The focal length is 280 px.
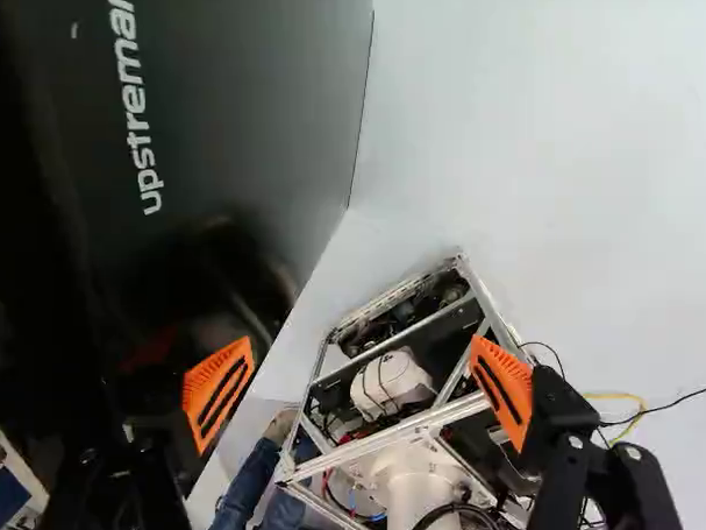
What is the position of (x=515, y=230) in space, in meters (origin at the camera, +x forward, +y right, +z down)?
(0.816, 0.487, -0.103)

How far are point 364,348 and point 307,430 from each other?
339 millimetres

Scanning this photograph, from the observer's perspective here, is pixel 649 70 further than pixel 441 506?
Yes

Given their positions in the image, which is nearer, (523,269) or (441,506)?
(441,506)

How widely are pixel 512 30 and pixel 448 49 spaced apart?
14.3 centimetres

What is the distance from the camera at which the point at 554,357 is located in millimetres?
948

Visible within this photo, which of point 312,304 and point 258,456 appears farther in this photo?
point 258,456

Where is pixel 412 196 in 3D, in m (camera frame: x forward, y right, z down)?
(0.816, 0.175, -0.198)

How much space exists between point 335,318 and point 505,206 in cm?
66.9

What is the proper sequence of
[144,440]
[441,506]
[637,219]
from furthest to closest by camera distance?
[637,219]
[441,506]
[144,440]

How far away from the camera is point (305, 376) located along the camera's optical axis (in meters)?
1.199

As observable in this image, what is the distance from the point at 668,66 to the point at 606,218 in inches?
14.42

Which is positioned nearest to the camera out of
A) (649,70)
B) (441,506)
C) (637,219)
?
(441,506)

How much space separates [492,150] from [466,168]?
0.074 m

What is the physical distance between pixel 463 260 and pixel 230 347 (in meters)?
0.705

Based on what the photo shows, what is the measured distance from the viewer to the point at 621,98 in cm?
65.5

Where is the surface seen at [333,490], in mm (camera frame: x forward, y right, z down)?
(665, -50, 574)

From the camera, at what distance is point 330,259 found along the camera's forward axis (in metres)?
0.933

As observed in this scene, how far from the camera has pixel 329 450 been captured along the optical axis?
51.8cm

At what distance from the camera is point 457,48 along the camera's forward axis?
2.183 ft

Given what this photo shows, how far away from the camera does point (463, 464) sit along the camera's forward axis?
1.491ft

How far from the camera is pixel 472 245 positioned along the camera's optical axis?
85.1cm

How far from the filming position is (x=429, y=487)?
431mm
